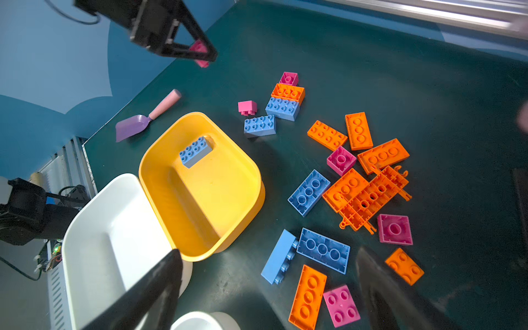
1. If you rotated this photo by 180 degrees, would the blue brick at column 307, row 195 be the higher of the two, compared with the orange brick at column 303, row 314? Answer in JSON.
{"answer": "no"}
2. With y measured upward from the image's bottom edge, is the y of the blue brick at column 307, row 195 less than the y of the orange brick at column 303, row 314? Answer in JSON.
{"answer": "no"}
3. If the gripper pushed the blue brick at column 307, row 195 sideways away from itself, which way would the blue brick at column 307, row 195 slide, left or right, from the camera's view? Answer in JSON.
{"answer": "right"}
